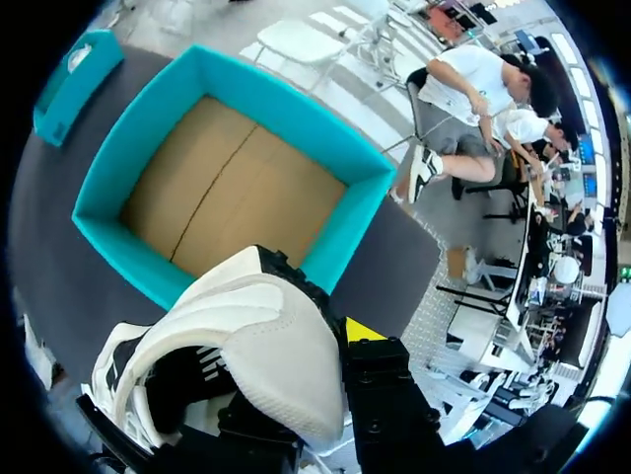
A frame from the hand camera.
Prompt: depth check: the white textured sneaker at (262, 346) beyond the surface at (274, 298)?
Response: no

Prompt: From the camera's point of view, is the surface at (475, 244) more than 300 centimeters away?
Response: no

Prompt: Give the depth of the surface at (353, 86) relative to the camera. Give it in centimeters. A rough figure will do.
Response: about 121 centimeters

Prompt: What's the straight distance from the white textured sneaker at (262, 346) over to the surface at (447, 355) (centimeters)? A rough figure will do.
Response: about 248 centimeters

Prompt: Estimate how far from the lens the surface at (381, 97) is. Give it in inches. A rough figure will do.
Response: about 51 inches

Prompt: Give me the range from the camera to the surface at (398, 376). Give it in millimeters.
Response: about 67 millimeters

